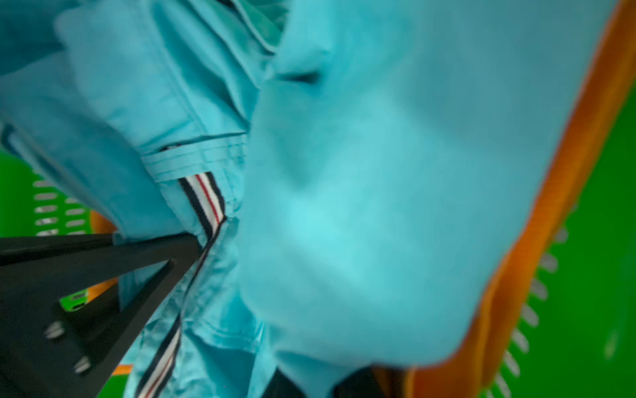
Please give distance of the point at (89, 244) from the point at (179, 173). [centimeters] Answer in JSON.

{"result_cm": 5.8}

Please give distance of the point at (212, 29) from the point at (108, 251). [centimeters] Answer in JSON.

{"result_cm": 10.8}

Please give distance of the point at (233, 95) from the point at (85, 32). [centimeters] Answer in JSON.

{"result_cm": 6.2}

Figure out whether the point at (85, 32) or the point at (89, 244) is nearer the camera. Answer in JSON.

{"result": "point at (85, 32)"}

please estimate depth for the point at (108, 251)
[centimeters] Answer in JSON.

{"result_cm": 10.8}

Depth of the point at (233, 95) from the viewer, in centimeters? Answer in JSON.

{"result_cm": 10.1}

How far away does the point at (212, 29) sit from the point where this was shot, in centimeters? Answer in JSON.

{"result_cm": 9.4}

